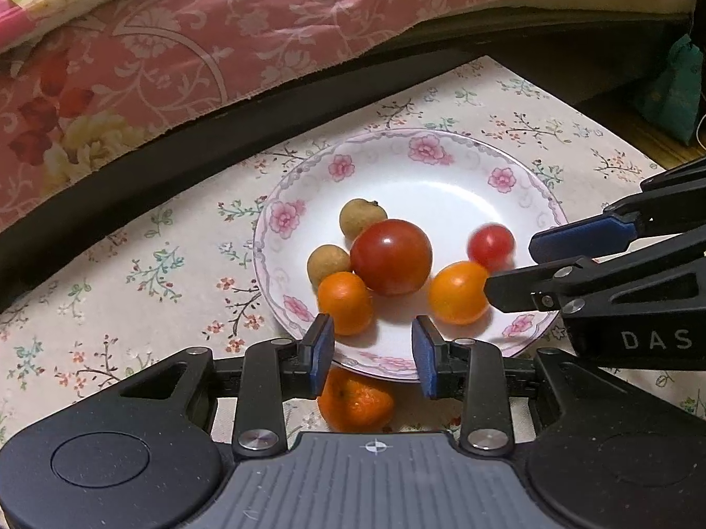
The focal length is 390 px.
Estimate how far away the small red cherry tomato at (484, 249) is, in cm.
22.3
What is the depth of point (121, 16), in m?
0.207
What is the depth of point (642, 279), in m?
0.086
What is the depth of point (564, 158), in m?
0.302
